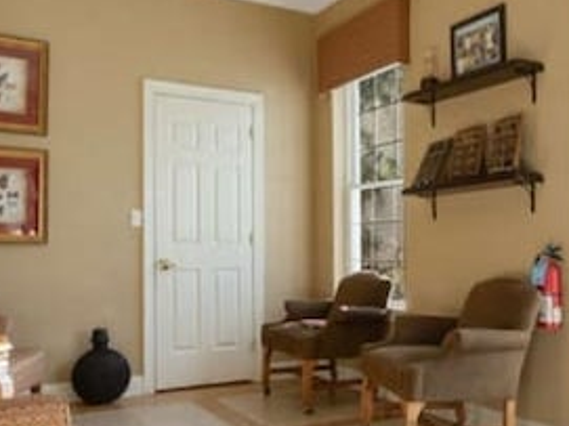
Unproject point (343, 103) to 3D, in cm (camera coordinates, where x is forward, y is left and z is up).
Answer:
(512, -47, 85)

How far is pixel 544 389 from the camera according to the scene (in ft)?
10.4

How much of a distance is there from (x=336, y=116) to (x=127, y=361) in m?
2.41

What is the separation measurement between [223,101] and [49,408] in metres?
3.50

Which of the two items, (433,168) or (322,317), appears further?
(322,317)

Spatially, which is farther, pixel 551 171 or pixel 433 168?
pixel 433 168

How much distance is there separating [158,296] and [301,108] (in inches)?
74.5

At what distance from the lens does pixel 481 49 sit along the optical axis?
3.61 m

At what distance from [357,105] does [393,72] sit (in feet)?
1.59

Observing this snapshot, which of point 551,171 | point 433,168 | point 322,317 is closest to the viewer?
point 551,171

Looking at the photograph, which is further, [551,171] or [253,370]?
[253,370]

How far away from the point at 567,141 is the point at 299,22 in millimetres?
2826

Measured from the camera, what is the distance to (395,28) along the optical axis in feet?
14.0

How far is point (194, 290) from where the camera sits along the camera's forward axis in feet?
15.8

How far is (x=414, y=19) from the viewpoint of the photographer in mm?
4209

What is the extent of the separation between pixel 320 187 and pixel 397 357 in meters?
2.38

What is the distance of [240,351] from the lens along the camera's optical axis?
4941 millimetres

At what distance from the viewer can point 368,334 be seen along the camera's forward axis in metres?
4.08

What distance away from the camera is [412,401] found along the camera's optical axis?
2891mm

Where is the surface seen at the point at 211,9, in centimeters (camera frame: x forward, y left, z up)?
(497, 54, 153)

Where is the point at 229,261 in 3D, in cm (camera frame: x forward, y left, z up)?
(494, 40, -37)

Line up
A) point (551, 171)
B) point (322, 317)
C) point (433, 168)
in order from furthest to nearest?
point (322, 317), point (433, 168), point (551, 171)

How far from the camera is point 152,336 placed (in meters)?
4.64
